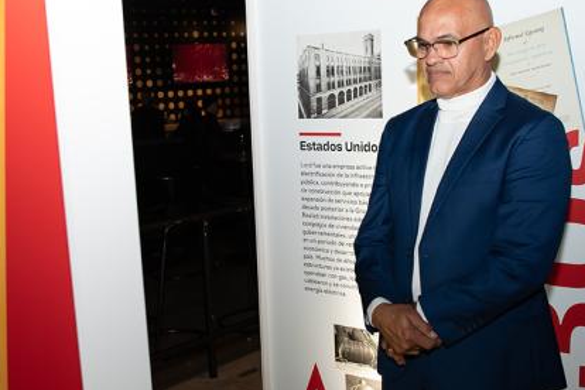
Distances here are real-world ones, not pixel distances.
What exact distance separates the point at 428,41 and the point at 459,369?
2.73 ft

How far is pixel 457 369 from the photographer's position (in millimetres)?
2035

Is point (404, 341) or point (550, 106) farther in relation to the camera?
point (550, 106)

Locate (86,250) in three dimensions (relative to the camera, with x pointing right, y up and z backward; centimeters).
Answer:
(-25, -7, -98)

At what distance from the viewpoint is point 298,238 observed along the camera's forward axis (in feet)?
10.1

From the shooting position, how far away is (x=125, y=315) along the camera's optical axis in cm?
104

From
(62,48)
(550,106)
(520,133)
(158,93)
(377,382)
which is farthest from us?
(158,93)

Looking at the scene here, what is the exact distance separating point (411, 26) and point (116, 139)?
5.96 feet

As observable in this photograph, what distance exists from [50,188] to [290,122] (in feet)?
6.79

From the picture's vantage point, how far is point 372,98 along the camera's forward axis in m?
2.80

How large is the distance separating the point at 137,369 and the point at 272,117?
2.08 metres

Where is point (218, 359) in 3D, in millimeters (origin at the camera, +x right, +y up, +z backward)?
(-472, -1047, -5121)

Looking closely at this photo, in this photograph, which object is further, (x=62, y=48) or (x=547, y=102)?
(x=547, y=102)

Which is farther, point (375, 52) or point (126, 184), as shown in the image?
point (375, 52)

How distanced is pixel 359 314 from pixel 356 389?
0.31 meters

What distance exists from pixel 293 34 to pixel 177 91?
1201cm

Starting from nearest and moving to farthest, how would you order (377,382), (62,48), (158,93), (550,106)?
(62,48), (550,106), (377,382), (158,93)

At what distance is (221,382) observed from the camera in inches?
185

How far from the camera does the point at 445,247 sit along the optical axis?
6.66 feet

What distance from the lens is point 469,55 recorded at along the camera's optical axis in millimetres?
2055

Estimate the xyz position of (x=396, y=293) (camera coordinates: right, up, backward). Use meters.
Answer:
(0.28, -0.27, -2.20)

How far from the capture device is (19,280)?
3.45 ft

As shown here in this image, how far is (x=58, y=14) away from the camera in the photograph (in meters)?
0.93
